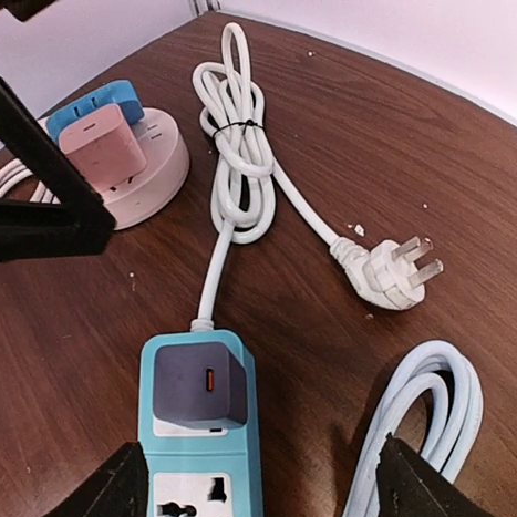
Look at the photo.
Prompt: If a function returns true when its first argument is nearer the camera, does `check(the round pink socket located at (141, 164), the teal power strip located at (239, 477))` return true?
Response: No.

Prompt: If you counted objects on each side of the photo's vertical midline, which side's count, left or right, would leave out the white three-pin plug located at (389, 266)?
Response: Left.

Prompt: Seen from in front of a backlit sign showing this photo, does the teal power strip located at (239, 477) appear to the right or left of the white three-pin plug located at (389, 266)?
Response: Left.

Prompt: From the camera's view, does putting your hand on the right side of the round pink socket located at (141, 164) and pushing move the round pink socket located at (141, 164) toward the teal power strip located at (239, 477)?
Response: No.

